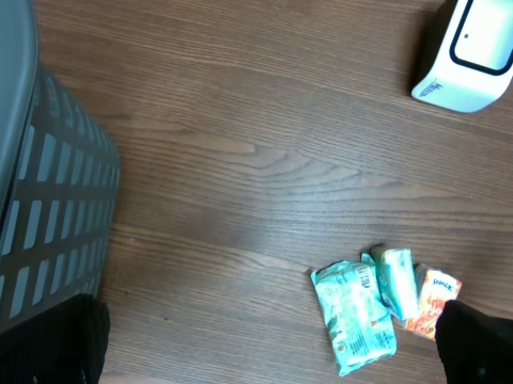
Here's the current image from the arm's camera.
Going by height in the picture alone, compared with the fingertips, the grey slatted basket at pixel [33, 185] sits higher.
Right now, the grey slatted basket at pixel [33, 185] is 15.1 centimeters from the gripper tips.
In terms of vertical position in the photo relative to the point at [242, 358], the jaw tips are further up.
